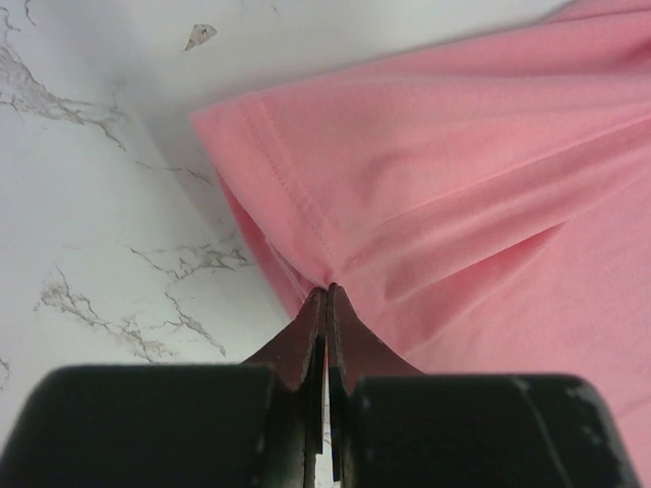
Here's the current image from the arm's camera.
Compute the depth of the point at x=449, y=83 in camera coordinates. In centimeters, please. roughly 14.2 cm
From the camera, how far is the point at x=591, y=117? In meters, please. roughly 0.153 m
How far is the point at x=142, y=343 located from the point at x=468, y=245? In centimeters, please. roughly 14.3 cm
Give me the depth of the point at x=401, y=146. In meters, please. roughly 0.150 m
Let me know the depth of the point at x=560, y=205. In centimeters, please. roughly 16.5 cm
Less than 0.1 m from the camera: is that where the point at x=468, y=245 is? no
